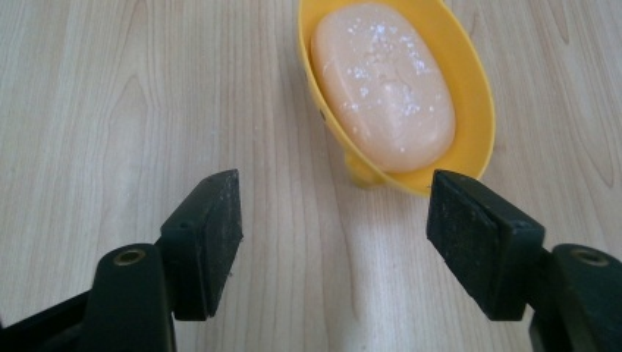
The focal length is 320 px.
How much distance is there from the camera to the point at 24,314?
162 millimetres

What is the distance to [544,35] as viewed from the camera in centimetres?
21.1

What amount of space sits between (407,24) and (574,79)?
0.13 metres

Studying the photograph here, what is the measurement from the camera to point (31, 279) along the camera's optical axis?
166mm

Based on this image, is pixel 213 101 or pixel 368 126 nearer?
pixel 368 126

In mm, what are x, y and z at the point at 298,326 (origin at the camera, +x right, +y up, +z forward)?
(-6, -77, 163)

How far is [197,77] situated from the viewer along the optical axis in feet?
0.65

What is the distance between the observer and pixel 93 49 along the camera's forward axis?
0.663 ft

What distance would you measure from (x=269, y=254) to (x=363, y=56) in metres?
0.11

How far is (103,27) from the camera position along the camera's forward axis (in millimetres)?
207

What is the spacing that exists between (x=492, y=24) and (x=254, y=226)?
206mm

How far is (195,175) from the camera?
0.18 m

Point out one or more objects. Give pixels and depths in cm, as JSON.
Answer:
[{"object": "yellow oval dish", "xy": [473, 81], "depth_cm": 15.0}]

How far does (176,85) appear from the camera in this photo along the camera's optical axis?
0.643 feet

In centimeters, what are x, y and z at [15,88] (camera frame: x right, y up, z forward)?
(-18.0, 5.4, 19.4)

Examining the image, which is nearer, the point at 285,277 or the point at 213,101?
the point at 285,277

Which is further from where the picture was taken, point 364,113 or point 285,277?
point 285,277

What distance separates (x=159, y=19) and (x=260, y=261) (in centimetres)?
17.1
